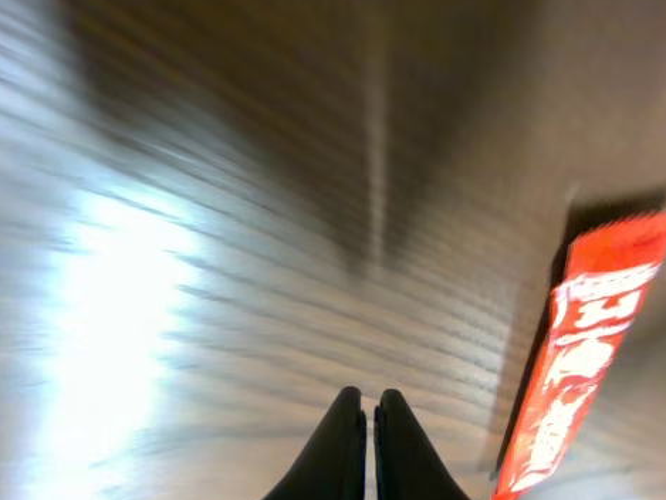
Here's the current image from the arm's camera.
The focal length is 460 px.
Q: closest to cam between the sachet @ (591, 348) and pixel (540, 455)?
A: The sachet @ (591, 348) is closer to the camera.
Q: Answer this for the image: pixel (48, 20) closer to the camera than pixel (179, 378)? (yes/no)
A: yes
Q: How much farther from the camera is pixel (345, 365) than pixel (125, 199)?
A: Close to 4.5 cm.
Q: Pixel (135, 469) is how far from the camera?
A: Depth: 13.5 cm.
